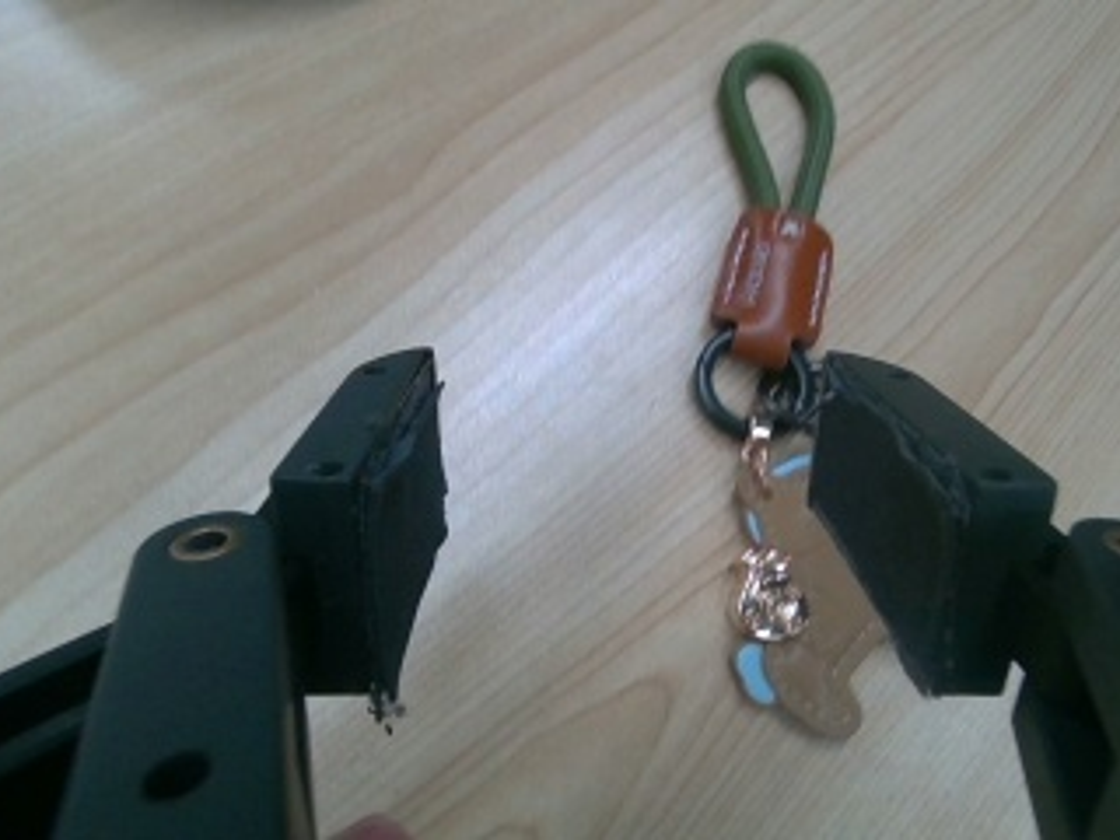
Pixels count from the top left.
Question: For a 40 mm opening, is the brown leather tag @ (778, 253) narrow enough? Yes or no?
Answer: yes

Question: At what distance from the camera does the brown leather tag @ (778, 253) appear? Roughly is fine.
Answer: 181 mm

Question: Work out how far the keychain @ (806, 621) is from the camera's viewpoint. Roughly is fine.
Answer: 158 mm

